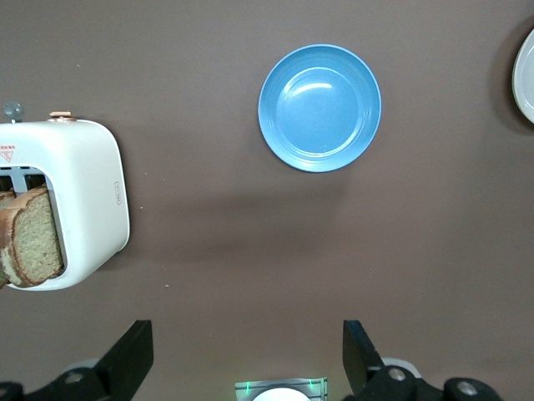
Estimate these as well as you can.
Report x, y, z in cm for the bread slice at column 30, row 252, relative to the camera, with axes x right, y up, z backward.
[-27.9, -5.7, -37.3]
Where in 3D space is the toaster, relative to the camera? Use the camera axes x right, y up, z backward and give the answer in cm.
[-25.5, 6.2, -40.9]
